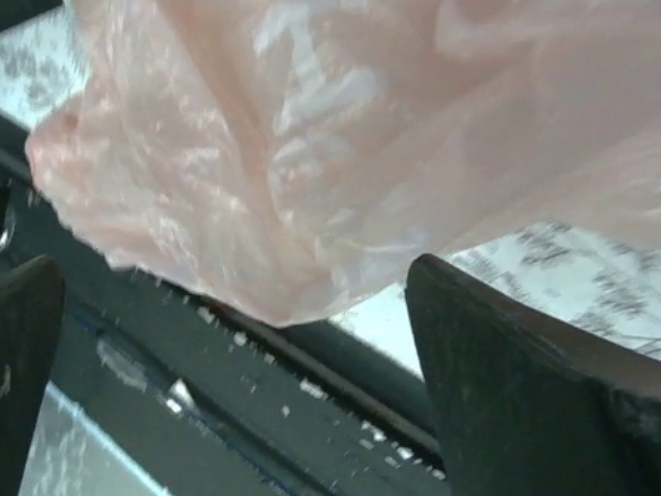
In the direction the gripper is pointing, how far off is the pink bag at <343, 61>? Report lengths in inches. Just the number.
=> 3.5
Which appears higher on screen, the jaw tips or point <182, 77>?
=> Point <182, 77>
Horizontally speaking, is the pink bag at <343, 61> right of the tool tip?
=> Yes
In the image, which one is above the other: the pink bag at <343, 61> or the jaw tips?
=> The pink bag at <343, 61>
